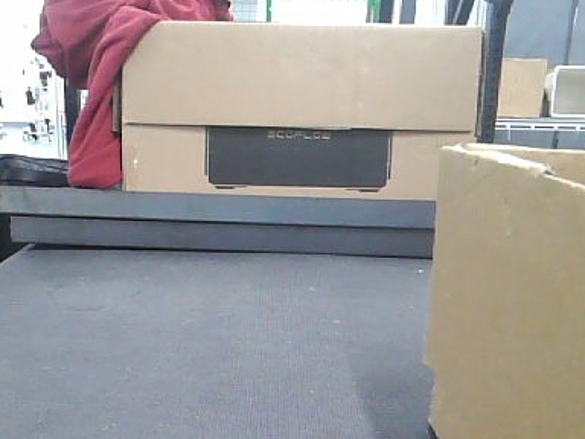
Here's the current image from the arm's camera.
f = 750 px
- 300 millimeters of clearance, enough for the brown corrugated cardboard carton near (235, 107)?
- yes
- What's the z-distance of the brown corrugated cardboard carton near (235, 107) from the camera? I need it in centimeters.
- 96.2 centimeters
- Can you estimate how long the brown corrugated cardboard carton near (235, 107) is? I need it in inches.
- 17.8 inches
